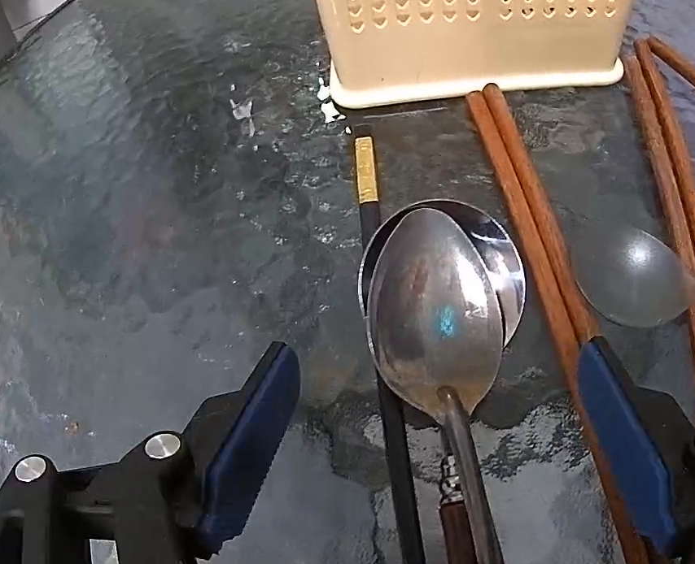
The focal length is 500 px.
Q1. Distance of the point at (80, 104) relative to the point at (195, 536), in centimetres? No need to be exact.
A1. About 27 centimetres.

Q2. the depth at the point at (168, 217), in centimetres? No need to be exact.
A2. About 19 centimetres.

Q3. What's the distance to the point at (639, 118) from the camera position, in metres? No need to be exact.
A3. About 0.17 metres.

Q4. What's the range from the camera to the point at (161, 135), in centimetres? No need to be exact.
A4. About 22 centimetres.

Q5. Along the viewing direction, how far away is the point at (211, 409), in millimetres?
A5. About 96 millimetres.

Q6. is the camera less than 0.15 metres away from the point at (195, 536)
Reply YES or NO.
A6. YES.

